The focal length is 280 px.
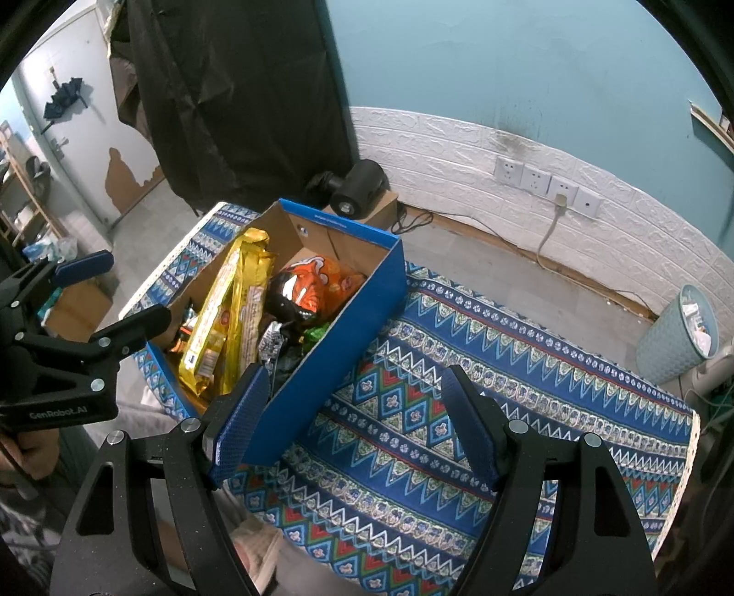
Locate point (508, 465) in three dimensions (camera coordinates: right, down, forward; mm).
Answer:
(41, 45, 58)

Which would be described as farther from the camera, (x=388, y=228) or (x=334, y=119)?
(x=388, y=228)

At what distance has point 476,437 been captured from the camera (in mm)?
74

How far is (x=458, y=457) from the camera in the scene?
0.281 m

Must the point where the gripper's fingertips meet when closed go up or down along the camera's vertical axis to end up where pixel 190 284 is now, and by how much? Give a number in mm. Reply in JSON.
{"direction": "up", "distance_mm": 54}

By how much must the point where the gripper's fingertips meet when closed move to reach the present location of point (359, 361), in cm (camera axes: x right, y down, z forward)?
(0.4, 4.6, 22.7)

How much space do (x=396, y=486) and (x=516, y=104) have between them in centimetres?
82.4

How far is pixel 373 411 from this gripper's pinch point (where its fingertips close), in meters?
0.210

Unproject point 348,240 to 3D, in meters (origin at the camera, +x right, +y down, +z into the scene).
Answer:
(-0.009, -0.078, 0.390)

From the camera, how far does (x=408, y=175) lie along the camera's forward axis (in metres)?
0.922

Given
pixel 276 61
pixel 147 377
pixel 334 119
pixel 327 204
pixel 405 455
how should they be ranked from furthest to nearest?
1. pixel 327 204
2. pixel 334 119
3. pixel 276 61
4. pixel 147 377
5. pixel 405 455

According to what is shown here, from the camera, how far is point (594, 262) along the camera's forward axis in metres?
0.667

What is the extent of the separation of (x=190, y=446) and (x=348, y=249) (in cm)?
36.6

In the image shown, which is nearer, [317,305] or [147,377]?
[317,305]

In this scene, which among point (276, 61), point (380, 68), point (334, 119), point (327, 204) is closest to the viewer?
point (276, 61)

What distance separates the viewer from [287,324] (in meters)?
0.278

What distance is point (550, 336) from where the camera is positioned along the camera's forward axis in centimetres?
31.5

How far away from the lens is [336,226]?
14.83 inches

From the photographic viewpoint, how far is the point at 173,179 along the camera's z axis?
688 millimetres

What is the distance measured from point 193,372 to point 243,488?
6.30 inches

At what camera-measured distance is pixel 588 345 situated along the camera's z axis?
64.9 cm

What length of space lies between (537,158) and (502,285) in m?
0.414

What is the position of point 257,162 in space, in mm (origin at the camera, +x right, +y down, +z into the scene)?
(-265, -363, 670)

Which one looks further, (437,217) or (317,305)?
(437,217)

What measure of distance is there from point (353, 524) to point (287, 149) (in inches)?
33.77

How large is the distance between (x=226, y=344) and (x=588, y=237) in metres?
0.949

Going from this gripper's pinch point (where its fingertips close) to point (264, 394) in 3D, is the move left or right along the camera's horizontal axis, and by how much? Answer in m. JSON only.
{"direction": "left", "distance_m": 0.037}
